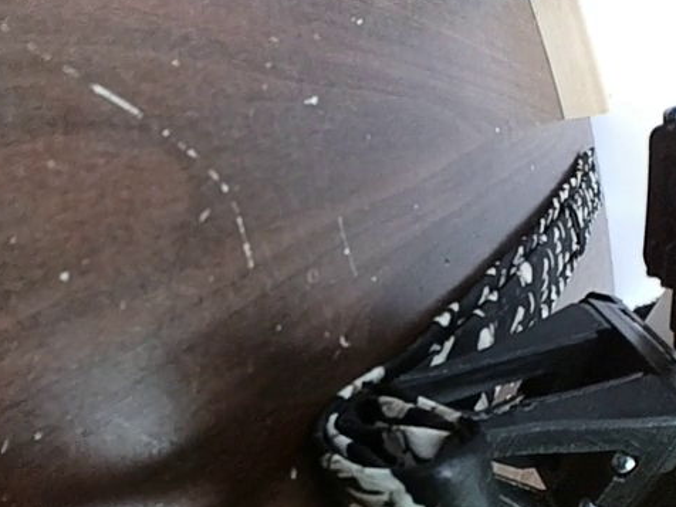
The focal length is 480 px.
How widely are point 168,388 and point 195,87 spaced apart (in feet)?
0.217

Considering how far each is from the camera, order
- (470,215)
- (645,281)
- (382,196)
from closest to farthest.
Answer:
(382,196) → (470,215) → (645,281)

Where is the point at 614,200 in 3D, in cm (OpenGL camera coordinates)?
(43.5, 9.2, -66.9)

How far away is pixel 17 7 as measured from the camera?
0.070m

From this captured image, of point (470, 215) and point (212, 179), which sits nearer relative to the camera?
point (212, 179)

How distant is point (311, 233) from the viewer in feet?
0.421

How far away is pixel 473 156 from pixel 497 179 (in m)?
0.032

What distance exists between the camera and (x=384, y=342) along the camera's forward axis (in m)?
0.150

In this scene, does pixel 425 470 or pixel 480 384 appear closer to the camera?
pixel 425 470

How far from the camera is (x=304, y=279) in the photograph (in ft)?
0.407

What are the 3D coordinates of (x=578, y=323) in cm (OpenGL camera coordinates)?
(8.1, -2.2, -14.6)

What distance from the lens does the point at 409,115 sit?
0.178 m

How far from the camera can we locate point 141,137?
0.091 m

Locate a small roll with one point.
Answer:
(384, 436)

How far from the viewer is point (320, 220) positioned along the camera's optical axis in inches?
5.18

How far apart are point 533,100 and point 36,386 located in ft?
1.202

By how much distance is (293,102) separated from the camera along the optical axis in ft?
0.419

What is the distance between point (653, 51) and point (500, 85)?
1.734ft
